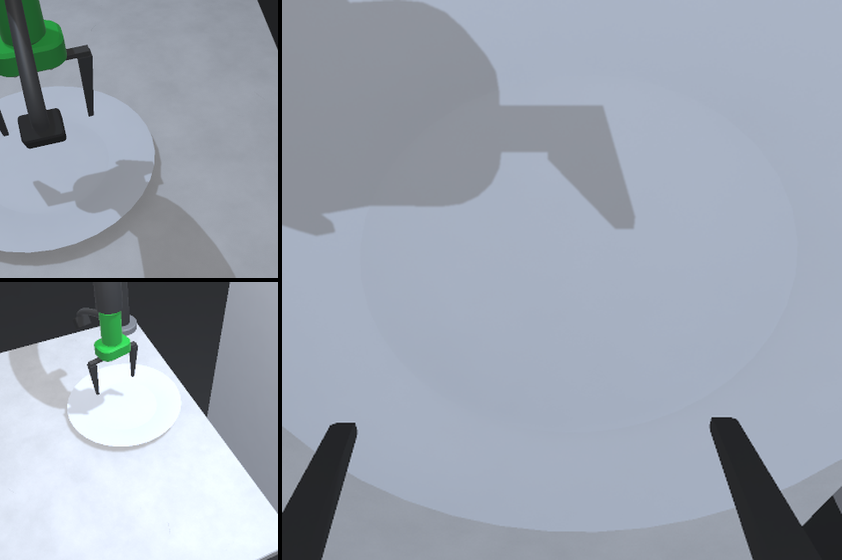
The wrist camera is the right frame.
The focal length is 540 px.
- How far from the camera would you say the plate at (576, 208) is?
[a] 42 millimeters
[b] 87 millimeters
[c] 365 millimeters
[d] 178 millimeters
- d
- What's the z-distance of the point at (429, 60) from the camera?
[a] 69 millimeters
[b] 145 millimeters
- b
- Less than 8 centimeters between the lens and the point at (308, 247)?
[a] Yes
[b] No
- b
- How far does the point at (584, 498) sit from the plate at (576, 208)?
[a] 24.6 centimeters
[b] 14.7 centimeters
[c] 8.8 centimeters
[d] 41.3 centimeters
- b
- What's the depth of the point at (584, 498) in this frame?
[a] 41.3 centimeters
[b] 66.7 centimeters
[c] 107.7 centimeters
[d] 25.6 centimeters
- d
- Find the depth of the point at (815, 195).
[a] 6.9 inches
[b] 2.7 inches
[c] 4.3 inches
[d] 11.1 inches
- a
